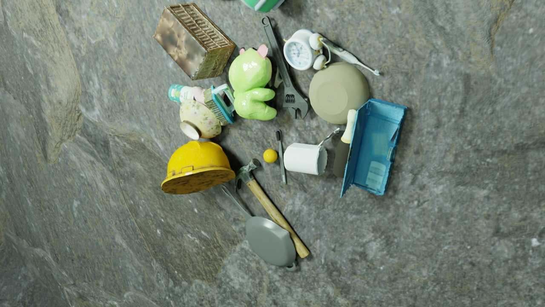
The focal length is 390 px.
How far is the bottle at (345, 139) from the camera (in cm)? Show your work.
Edge pixels: (351, 109), (337, 177)
Physical size ~ 17.0 cm
Apparent size = sqrt((351 - 337)**2 + (177 - 109)**2) = 69 px
Depth = focal length * physical size / apparent size = 390 * 17.0 / 69 = 96.1 cm
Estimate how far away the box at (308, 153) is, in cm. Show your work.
Edge pixels: (285, 149), (340, 130)
Physical size ~ 14.9 cm
Apparent size = sqrt((340 - 285)**2 + (149 - 130)**2) = 58 px
Depth = focal length * physical size / apparent size = 390 * 14.9 / 58 = 100.2 cm
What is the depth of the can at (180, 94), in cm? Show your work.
Edge pixels: (167, 95), (193, 95)
Physical size ~ 7.9 cm
Apparent size = 193 - 167 = 26 px
Depth = focal length * physical size / apparent size = 390 * 7.9 / 26 = 118.5 cm
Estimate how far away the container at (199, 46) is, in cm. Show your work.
Edge pixels: (162, 12), (222, 71)
Physical size ~ 23.0 cm
Apparent size = sqrt((222 - 162)**2 + (71 - 12)**2) = 84 px
Depth = focal length * physical size / apparent size = 390 * 23.0 / 84 = 106.8 cm
